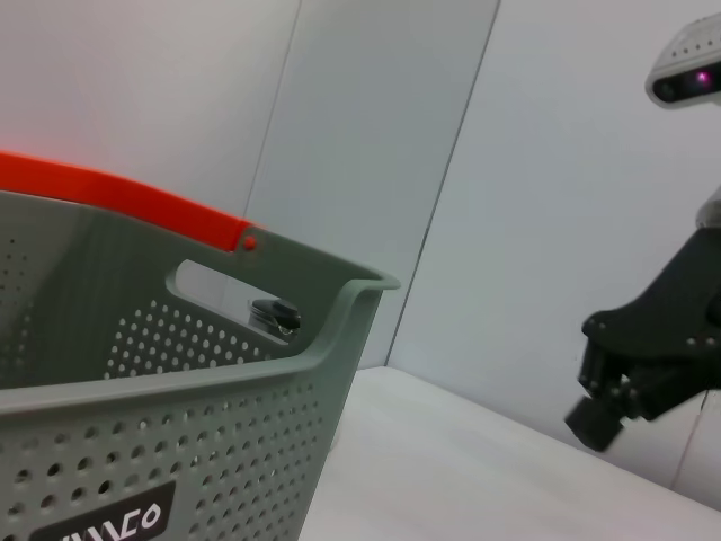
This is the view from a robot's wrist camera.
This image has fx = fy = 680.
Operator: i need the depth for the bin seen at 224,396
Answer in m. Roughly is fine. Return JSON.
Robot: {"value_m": 0.26}
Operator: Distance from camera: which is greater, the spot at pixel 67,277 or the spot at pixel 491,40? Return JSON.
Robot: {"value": "spot at pixel 491,40"}
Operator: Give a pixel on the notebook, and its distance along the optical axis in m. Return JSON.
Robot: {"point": null, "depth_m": null}
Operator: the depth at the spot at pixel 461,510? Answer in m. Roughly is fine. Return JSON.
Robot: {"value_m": 0.58}
